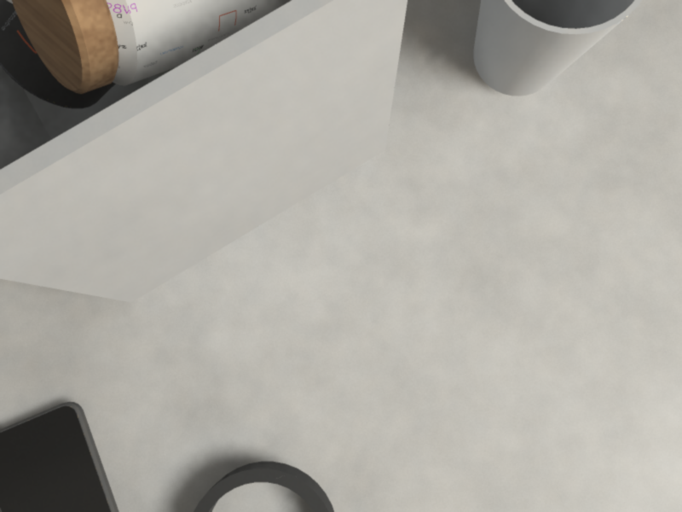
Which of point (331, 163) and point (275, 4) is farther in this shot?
point (331, 163)

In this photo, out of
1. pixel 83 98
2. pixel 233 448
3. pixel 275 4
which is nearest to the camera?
pixel 275 4

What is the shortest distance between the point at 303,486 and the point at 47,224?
0.223 meters

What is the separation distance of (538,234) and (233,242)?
8.08 inches

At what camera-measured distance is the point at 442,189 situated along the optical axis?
0.426 metres

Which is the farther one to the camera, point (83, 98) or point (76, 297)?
point (76, 297)

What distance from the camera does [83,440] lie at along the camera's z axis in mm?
401

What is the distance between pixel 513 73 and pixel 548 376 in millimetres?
195

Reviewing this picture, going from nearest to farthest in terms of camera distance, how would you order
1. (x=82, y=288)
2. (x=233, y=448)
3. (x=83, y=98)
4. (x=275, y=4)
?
(x=275, y=4) < (x=82, y=288) < (x=83, y=98) < (x=233, y=448)

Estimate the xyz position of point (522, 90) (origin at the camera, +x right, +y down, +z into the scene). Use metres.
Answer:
(0.121, -0.111, 0.419)

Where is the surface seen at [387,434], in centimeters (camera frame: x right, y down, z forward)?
(3.0, 11.5, 40.5)

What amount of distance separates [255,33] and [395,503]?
1.002ft

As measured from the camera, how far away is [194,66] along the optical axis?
0.686 feet

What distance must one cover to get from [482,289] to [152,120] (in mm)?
264

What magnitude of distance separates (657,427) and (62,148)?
381mm

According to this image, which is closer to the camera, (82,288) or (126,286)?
(82,288)

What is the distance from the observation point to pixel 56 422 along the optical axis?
40.3 centimetres

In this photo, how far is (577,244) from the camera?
1.373 feet

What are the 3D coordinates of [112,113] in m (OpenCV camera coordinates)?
(-0.076, -0.047, 0.208)

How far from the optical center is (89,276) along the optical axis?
0.325 m

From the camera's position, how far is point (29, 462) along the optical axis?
0.400 m

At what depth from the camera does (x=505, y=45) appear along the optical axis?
36.4cm

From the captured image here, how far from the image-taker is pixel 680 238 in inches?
16.44
